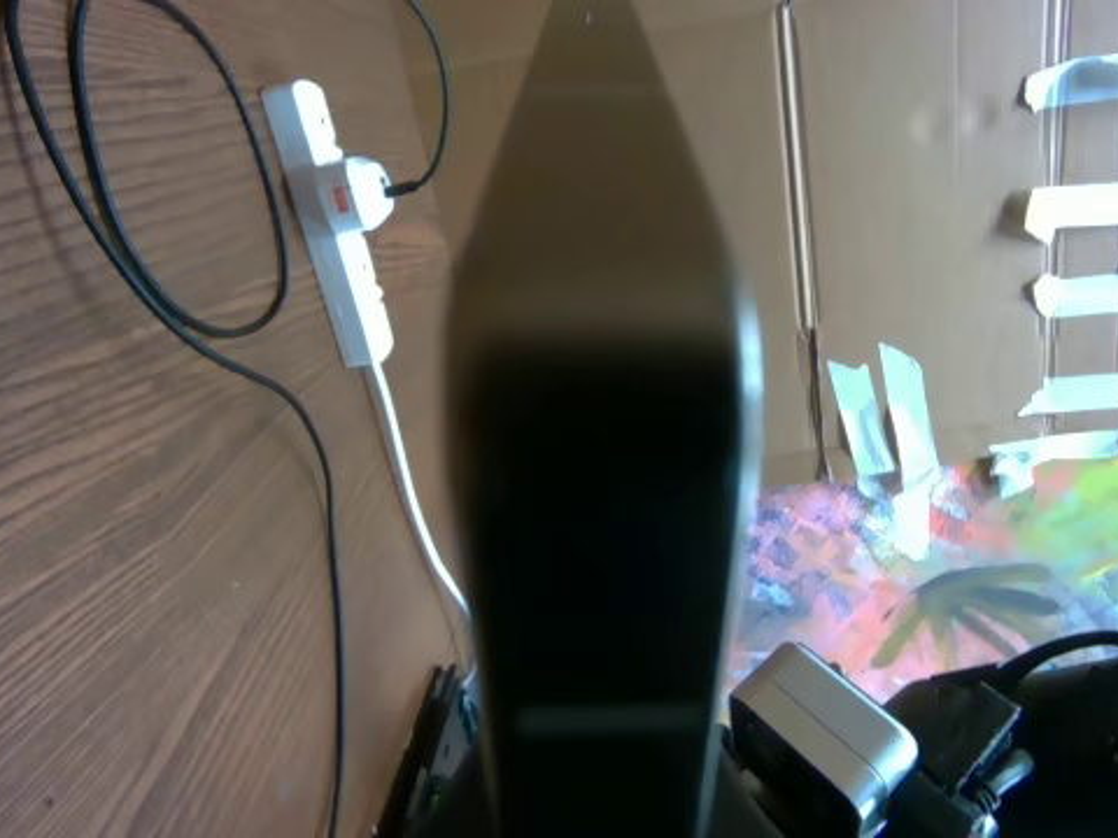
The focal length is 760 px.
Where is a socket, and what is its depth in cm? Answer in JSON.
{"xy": [345, 233], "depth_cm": 55.5}
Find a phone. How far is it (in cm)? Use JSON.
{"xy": [609, 469], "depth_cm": 4.7}
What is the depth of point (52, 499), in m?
0.293
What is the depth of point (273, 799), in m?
0.407
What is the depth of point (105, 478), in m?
0.322
